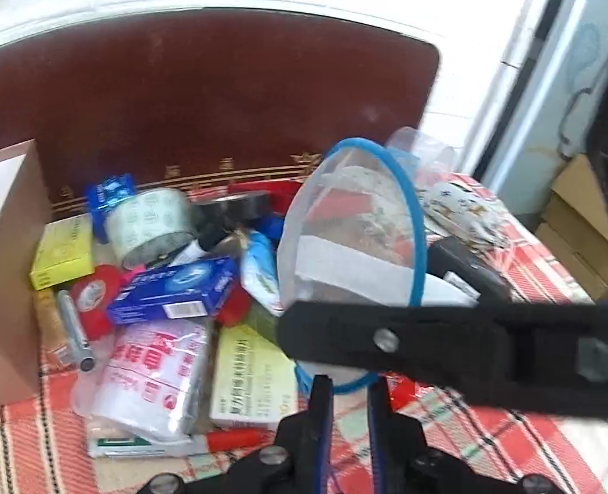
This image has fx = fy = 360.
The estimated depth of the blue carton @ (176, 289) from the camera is 25 centimeters.
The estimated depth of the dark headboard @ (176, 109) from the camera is 39 centimeters.
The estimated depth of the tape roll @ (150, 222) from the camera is 30 centimeters.
